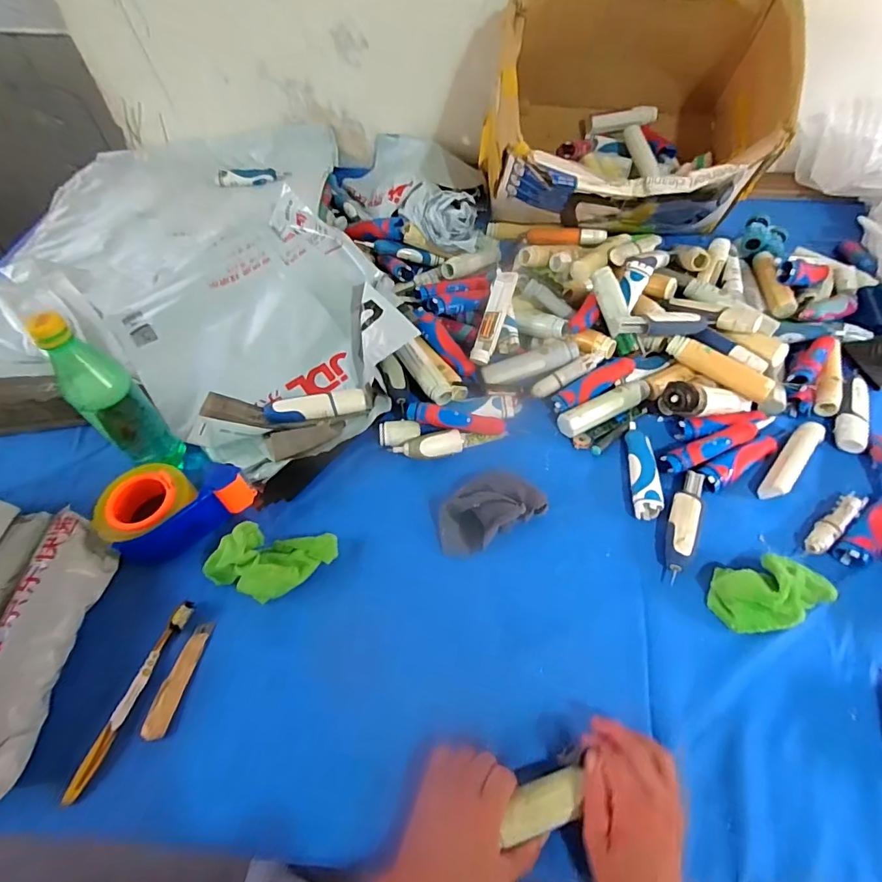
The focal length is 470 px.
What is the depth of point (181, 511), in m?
0.54
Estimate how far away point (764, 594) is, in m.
0.48
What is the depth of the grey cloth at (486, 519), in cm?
57.2
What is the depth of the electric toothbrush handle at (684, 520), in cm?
56.5
